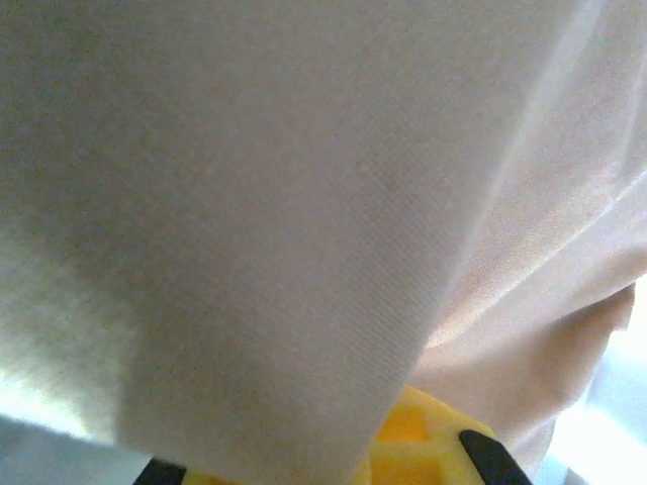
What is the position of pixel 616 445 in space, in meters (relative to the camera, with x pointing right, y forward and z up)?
(0.321, 0.433, -0.224)

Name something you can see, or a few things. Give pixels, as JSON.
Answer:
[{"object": "tan cloth", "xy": [304, 202]}]

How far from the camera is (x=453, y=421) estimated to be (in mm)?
66

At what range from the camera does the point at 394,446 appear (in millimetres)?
60

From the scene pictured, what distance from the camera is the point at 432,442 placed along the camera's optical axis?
0.061 m

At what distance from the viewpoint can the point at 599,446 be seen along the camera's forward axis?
0.455 m

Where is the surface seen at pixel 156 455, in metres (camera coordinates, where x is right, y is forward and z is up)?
(-0.025, 0.059, -0.032)

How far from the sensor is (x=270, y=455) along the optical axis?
58 millimetres

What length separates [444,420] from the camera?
0.066 m

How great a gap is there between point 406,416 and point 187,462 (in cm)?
3.8

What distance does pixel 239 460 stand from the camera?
2.27 inches

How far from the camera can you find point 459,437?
61 millimetres
